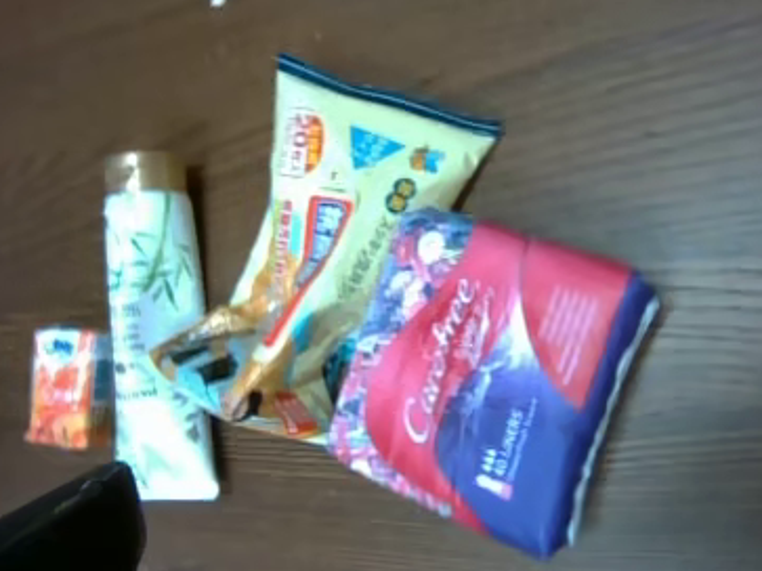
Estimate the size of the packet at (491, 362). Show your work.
True size ≈ 12.9 cm
Edges: (437, 511), (536, 243)
Size in pixels = sqrt((536 - 437)^2 + (511 - 243)^2) = 286 px
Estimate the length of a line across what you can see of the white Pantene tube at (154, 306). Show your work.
True size ≈ 21.0 cm
Edges: (144, 151), (168, 498)
Size in pixels = sqrt((168 - 144)^2 + (498 - 151)^2) = 348 px
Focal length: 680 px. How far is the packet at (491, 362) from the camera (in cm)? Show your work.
Distance = focal length * true size / size in pixels = 680 * 12.9 / 286 = 30.7 cm
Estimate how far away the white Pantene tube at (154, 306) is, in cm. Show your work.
Distance = focal length * true size / size in pixels = 680 * 21.0 / 348 = 41.0 cm
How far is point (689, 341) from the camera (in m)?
0.328
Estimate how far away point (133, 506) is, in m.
0.095
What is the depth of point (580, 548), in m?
0.334
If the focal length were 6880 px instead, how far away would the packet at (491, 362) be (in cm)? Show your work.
Distance = focal length * true size / size in pixels = 6880 * 12.9 / 286 = 310.3 cm
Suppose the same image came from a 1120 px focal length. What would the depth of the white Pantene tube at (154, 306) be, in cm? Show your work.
Distance = focal length * true size / size in pixels = 1120 * 21.0 / 348 = 67.6 cm
